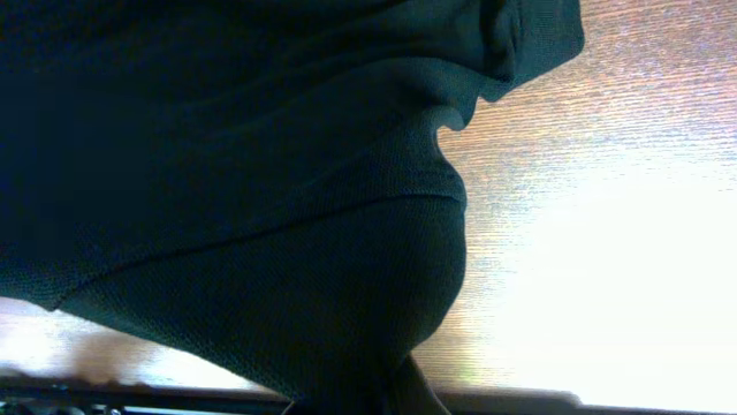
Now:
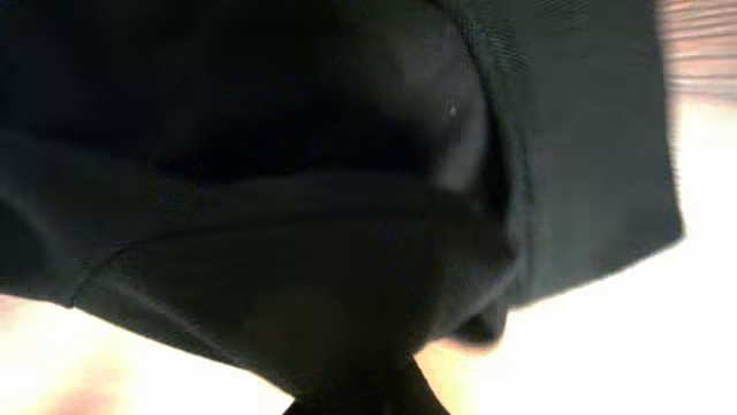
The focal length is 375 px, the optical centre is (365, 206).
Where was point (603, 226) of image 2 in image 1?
[552, 38]
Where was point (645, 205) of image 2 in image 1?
[577, 26]
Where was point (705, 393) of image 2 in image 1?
[640, 187]
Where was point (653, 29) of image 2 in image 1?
out of view
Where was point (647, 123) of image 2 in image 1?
out of view
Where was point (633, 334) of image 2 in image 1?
[586, 140]
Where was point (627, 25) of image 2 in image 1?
out of view
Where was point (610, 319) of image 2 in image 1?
[569, 129]
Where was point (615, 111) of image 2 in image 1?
out of view
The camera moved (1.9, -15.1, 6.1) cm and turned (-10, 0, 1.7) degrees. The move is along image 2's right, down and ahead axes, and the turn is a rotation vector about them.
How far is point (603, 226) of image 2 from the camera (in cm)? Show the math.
Same point in image 1: (552, 38)
Lens distortion: small
Corrected for the turn = (552, 38) rotated by (10, 0, -1.7) degrees = (565, -55)
Disparity in y = -55 − 226 = -281 px
Pixels from centre = -55 − 206 = -261 px
Depth = (focal length × move down − pixels from centre × move ahead) ÷ disparity = (375 × (-15.1) − (-261) × 6.1) ÷ (-281) = (-5662.5 − (-1592.1)) ÷ (-281) = -4070.4 ÷ (-281) = 14.5 cm
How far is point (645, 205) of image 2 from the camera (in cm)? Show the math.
Same point in image 1: (577, 26)
Lens distortion: small
Corrected for the turn = (577, 26) rotated by (10, 0, -1.7) degrees = (593, -70)
Disparity in y = -70 − 205 = -275 px
Pixels from centre = -70 − 206 = -276 px
Depth = (focal length × move down − pixels from centre × move ahead) ÷ disparity = (375 × (-15.1) − (-276) × 6.1) ÷ (-275) = (-5662.5 − (-1683.6)) ÷ (-275) = -3978.9 ÷ (-275) = 14.5 cm
